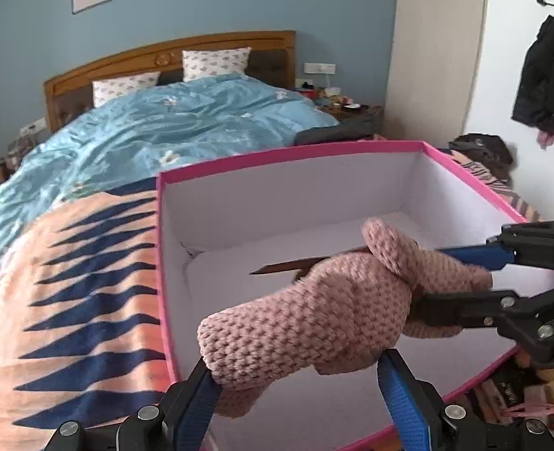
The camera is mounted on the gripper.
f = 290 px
camera-to-point at (279,169) distance: 27.6 cm
distance from the point at (302,190) to the point at (273,366): 22.7 cm
shallower of the point at (189,63) and the point at (379,97): the point at (189,63)
depth to the point at (284,276): 28.5 cm
